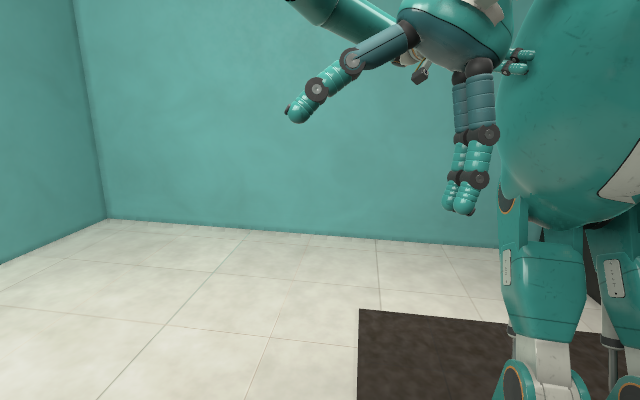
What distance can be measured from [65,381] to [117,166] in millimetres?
1714

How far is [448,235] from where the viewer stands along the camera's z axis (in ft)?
7.258

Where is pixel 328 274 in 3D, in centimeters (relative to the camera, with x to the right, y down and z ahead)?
(4.7, 41.3, 179.1)

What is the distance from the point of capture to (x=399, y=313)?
4.788 ft

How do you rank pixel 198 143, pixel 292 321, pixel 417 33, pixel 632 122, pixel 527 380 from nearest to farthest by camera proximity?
pixel 417 33
pixel 632 122
pixel 527 380
pixel 292 321
pixel 198 143

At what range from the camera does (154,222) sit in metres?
2.478

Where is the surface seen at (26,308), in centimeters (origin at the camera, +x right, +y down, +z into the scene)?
(-129.2, 47.8, 142.3)

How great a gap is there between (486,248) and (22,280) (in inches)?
106.28

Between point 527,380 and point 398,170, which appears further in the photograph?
point 398,170

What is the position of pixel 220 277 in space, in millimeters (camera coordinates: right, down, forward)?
(-531, 414, 1725)

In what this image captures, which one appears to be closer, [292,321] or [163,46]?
[292,321]

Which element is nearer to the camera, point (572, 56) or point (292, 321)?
point (572, 56)

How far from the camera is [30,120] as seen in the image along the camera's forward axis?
6.216 feet

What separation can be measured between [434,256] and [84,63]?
2.681 metres

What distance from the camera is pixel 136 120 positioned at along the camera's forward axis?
2.280 m

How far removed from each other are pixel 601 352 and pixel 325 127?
1.736m

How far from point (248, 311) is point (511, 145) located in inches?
49.53

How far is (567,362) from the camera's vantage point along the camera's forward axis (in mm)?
533

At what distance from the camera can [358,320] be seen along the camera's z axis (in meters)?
1.412

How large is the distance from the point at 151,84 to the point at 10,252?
1.294 metres

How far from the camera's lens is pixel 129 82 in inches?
87.06

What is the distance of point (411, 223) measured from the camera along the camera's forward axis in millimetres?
2223

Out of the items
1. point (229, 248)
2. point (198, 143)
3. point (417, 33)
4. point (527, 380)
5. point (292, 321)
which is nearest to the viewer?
point (417, 33)
